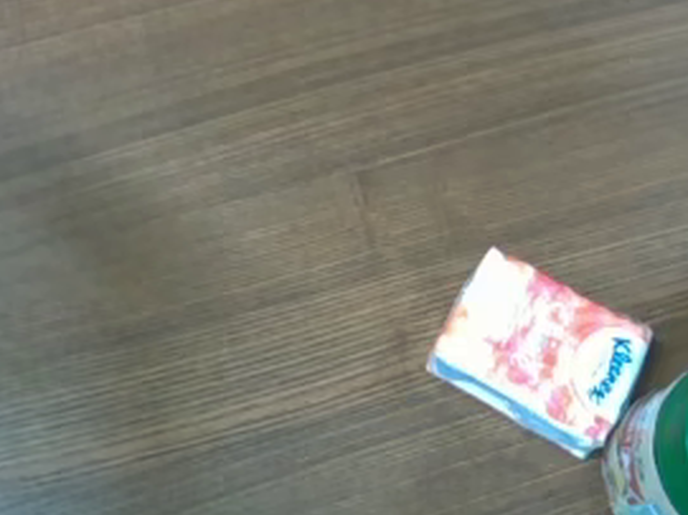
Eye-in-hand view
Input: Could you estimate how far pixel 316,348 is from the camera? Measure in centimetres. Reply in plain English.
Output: That's 33.8 cm.
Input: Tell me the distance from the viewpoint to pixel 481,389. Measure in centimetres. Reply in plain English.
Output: I'd estimate 31.6 cm.
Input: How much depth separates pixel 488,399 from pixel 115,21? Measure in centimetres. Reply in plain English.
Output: Approximately 7.7 cm.
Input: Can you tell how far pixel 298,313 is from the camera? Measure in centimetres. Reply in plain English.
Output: That's 34.4 cm.
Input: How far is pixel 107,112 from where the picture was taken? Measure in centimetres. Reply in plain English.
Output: Roughly 37.9 cm.
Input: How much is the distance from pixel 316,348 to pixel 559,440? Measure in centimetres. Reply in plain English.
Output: Roughly 10.3 cm in a straight line.
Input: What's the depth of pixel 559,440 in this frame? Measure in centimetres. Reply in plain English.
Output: Close to 31.1 cm.
